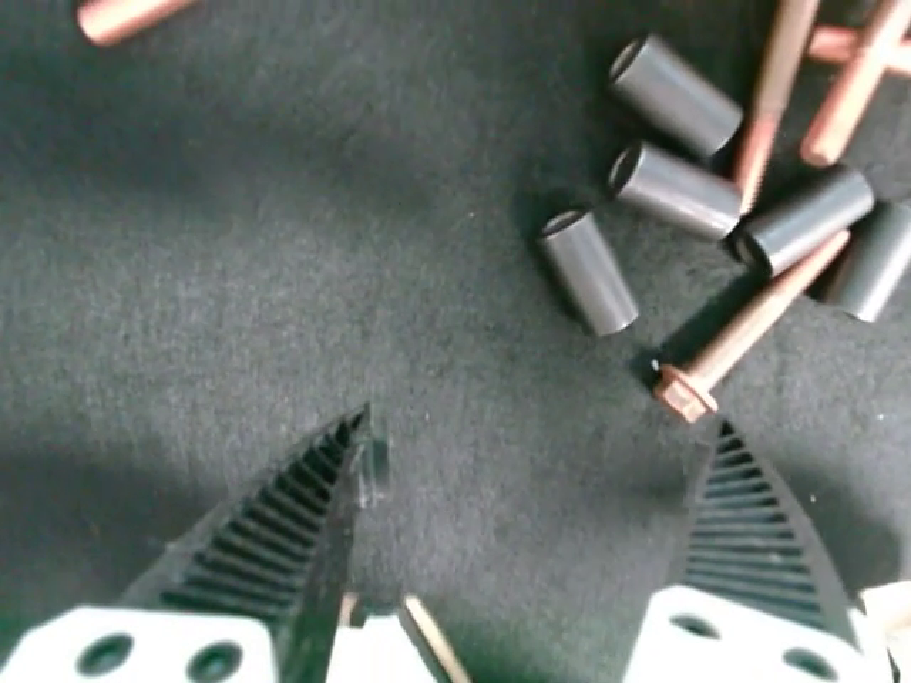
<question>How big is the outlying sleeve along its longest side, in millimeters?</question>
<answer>Roughly 36 mm</answer>
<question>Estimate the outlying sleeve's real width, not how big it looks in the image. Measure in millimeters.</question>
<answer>Roughly 16 mm</answer>
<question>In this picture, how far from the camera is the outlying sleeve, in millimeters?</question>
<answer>Roughly 175 mm</answer>
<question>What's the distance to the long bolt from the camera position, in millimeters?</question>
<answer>Roughly 187 mm</answer>
